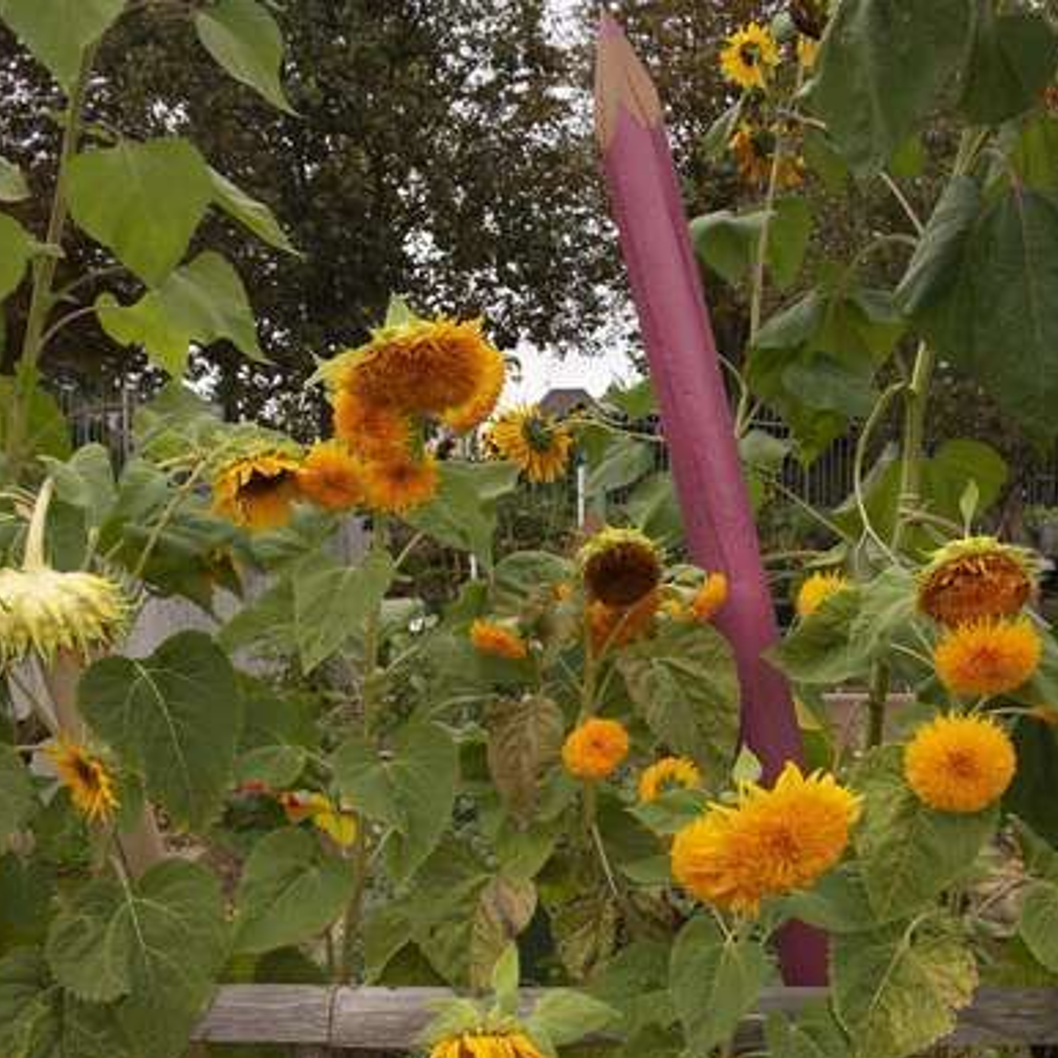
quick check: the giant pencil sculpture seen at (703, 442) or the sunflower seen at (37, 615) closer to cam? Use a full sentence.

The nearer to the camera, of the giant pencil sculpture seen at (703, 442) and the sunflower seen at (37, 615), is the sunflower.

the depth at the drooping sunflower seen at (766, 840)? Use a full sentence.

The range from the camera to the drooping sunflower seen at (766, 840) is 3.34 meters.

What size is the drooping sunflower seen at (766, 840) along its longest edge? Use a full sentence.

Lengthwise, the drooping sunflower seen at (766, 840) comes in at around 0.24 meters.

